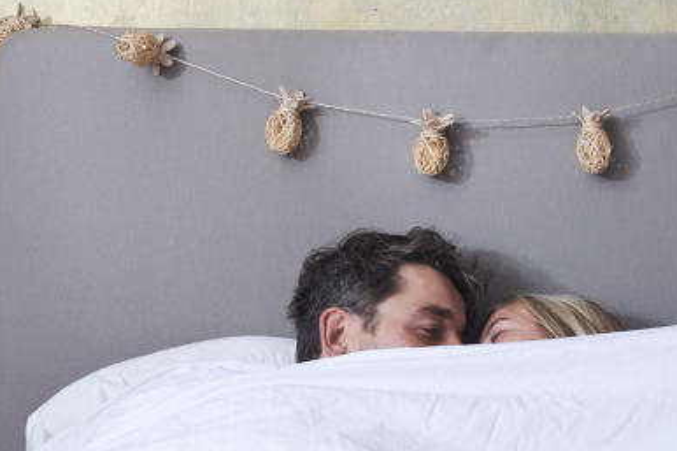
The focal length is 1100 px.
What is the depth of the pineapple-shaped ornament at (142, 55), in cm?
162.9
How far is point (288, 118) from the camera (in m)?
1.615
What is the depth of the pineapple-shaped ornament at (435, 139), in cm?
160.5
